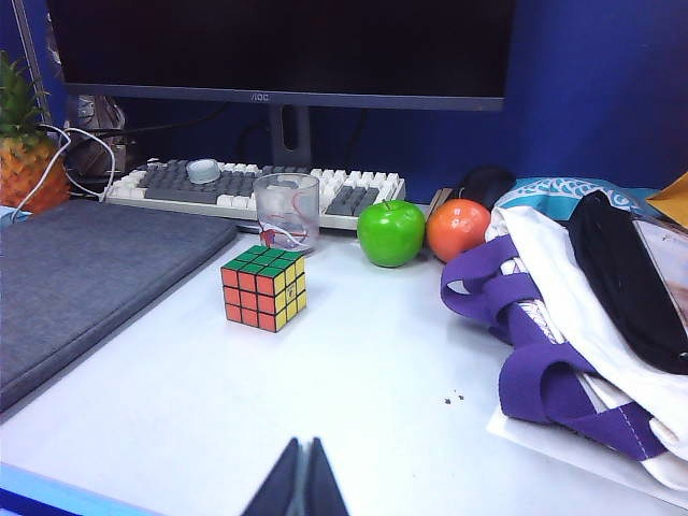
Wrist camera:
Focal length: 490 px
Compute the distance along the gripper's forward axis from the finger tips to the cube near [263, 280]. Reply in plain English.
Moving straight along its axis, the tool tip reaches the level of the cube near [263, 280] after 29.6 cm.

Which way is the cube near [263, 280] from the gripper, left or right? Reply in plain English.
Measured against the claw, the cube near [263, 280] lies left.

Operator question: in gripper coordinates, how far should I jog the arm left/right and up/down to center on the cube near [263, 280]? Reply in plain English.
Aligning the claw with the cube near [263, 280] in gripper coordinates takes 7.4 cm to the left and 16.3 cm down.

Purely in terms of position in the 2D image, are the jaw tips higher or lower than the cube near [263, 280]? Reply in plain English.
The jaw tips are lower in the 2D image.

